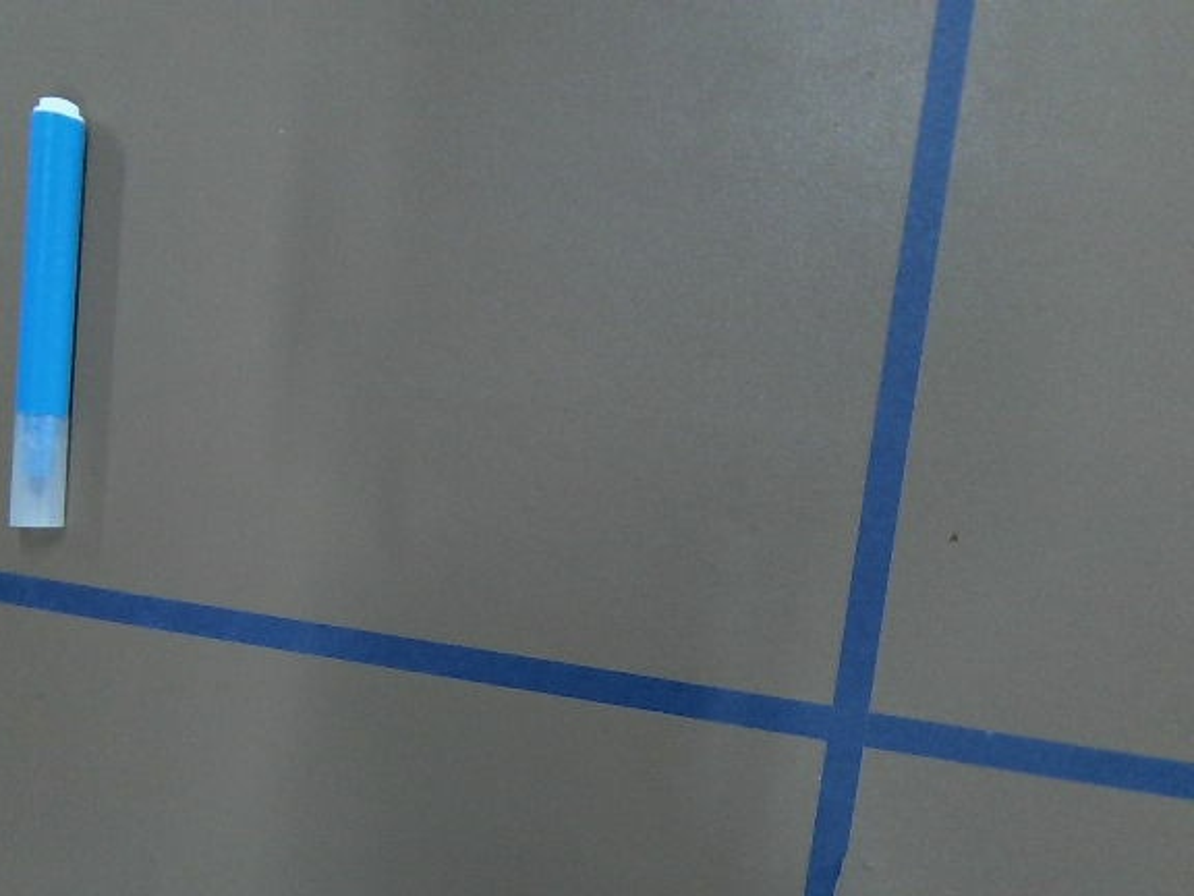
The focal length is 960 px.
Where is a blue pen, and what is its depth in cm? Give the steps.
Pixel: (59, 135)
Opposite edges: (37, 525), (60, 98)
Size in the image = sqrt((60 - 37)^2 + (525 - 98)^2) = 428 px
True size: about 13.4 cm
Distance = focal length * true size / size in the image = 960 * 13.4 / 428 = 30.1 cm
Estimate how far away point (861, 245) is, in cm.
27.2
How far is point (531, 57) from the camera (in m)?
0.286
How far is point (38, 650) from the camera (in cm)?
30.7
